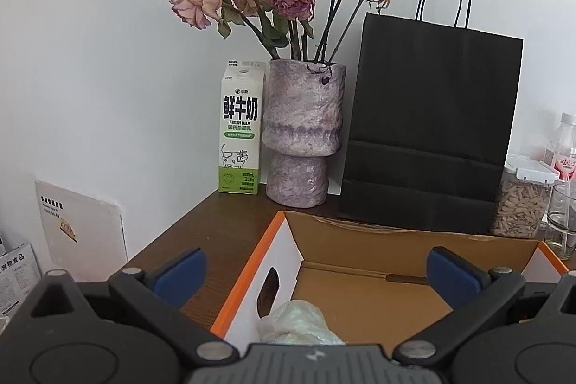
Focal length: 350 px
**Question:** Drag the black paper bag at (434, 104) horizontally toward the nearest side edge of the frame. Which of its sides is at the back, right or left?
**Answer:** Left.

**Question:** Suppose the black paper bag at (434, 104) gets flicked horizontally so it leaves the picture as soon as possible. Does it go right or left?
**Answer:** Right.

